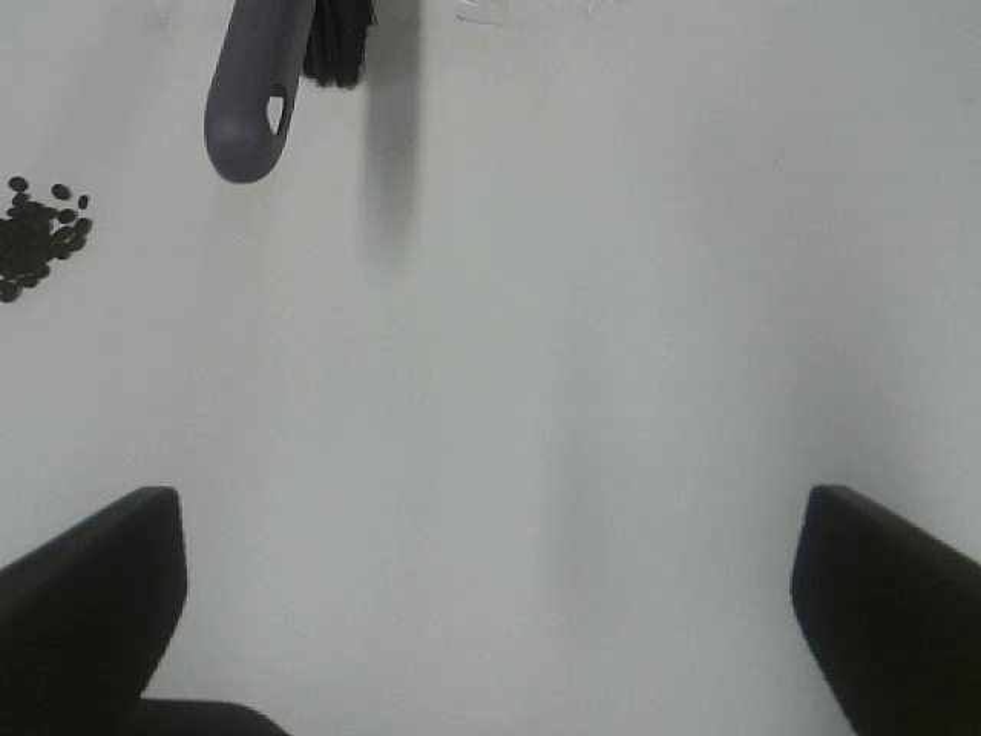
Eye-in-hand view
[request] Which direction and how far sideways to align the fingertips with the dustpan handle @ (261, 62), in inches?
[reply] left: 3.3
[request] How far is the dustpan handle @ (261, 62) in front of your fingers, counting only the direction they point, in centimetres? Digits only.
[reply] 21.4
